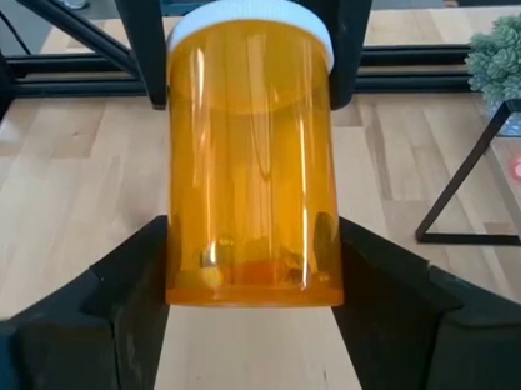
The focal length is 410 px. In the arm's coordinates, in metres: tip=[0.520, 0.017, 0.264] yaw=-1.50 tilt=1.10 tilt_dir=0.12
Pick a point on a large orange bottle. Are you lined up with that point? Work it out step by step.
Large orange bottle: at (254, 215)
Going straight down, the gripper lands at: (255, 231)
Offset right in the picture ~ -0.001 m
Offset up in the picture ~ -0.012 m, ignoring height (the point only appears above the landing spot because of the viewpoint)
Picture right, in the arm's axes = (cos(yaw), sin(yaw)) = (cos(-1.50), sin(-1.50)) = (0.071, -0.997)
Picture up, in the arm's axes = (-sin(yaw), cos(yaw)) = (0.997, 0.071)
Move = offset right * picture right + offset up * picture up = -0.001 * (0.071, -0.997) + (-0.012) * (0.997, 0.071) = (-0.012, 0.000) m
Target = tip + move = (0.520, 0.017) + (-0.012, 0.000) = (0.508, 0.017) m
Distance to move = sqrt((-0.012)**2 + 0.000**2) = 0.012 m
Lined up (within 0.02 m)? 0.012 < 0.02, so yes
